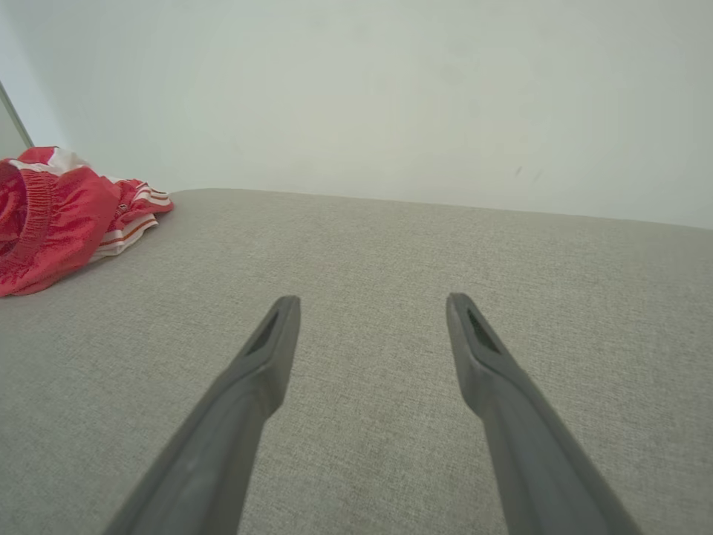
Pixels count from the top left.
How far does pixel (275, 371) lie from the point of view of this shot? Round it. approximately 3 inches
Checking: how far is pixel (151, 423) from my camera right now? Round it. approximately 9 inches
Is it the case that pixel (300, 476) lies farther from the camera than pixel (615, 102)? no
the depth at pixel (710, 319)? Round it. approximately 8 inches
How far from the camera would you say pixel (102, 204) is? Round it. approximately 16 inches
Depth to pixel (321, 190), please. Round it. approximately 29 inches
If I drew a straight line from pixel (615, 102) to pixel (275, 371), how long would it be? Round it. approximately 23 inches
